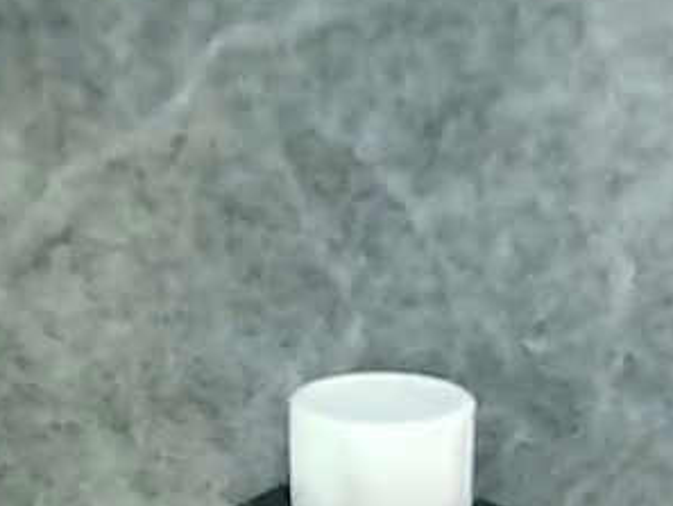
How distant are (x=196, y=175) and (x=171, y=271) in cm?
1.1

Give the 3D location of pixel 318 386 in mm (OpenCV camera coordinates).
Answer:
(-2, 15, 116)

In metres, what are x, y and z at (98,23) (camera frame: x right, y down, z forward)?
(-0.025, -0.024, 0.115)

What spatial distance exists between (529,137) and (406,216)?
0.64 inches

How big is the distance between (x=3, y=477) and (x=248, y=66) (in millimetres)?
55

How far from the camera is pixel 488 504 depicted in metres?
0.12

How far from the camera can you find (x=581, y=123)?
11.5 centimetres

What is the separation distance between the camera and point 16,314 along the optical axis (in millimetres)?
119

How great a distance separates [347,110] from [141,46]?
0.02 metres

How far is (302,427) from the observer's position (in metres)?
0.11

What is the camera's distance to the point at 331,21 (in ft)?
0.37

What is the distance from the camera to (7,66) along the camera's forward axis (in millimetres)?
115

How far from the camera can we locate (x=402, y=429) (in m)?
0.10

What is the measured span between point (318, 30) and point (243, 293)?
0.03m

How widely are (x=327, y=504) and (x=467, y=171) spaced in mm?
40

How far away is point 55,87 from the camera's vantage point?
0.12 meters

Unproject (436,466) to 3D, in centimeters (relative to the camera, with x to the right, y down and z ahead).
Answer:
(1.0, 2.2, 10.6)

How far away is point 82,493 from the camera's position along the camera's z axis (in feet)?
0.40
